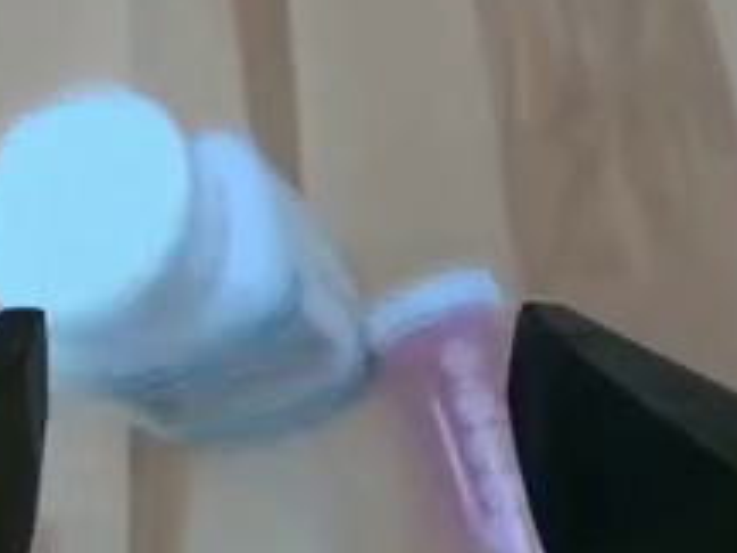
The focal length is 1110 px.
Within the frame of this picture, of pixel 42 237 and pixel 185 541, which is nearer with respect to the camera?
pixel 42 237

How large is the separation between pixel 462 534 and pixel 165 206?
0.09 m

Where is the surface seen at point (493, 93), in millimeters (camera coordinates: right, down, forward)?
(26, -40, 245)

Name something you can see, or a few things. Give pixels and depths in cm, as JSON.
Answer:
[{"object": "white cap", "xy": [80, 196], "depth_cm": 16.5}]

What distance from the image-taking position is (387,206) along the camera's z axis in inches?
9.58

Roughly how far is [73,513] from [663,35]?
0.531ft

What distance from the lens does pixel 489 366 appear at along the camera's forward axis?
22.6 cm

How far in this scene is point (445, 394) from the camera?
22.7 cm

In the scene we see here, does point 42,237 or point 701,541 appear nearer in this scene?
point 701,541

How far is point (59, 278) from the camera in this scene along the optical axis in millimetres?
161

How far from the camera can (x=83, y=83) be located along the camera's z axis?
0.28 meters

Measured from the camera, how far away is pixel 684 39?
0.24 meters

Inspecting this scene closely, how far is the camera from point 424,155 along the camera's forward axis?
0.24 m

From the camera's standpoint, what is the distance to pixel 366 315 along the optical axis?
23.6 centimetres

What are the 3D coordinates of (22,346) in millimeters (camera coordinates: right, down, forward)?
(-30, 6, 92)

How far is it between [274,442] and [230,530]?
0.79 inches

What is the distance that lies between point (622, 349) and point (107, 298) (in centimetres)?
8.4

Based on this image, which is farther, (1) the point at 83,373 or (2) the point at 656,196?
(2) the point at 656,196
